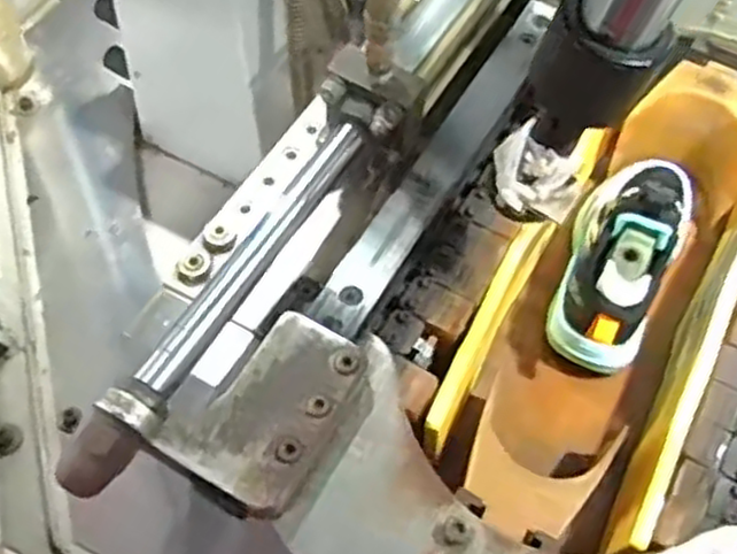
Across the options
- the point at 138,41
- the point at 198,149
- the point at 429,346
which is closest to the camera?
the point at 429,346

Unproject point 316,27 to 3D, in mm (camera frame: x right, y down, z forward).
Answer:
(-46, -220, 712)

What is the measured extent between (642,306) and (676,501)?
136 mm

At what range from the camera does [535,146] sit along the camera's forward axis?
0.448m

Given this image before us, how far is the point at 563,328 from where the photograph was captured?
2.021 feet

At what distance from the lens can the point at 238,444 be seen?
1.492 feet

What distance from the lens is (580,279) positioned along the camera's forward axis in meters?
0.599

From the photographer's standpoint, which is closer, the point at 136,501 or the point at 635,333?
the point at 635,333

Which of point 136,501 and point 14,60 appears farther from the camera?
point 14,60

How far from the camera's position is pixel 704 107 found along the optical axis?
0.669 m

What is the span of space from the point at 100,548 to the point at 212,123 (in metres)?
0.456

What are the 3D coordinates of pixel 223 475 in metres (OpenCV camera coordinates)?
(-0.078, 0.107, 0.447)

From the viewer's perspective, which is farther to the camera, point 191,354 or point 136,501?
point 136,501

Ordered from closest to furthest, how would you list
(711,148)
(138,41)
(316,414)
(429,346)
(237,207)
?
(316,414), (429,346), (237,207), (711,148), (138,41)

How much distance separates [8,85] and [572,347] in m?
0.729

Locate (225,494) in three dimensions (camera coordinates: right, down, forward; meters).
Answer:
(-0.077, 0.118, 0.449)

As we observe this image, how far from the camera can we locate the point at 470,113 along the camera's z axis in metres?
0.600

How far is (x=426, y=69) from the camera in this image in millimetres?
572

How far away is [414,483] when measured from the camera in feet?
1.537

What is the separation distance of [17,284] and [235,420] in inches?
18.87

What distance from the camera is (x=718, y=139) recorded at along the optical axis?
67.6 centimetres

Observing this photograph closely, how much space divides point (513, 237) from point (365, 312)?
0.147 m

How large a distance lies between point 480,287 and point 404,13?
0.217 m
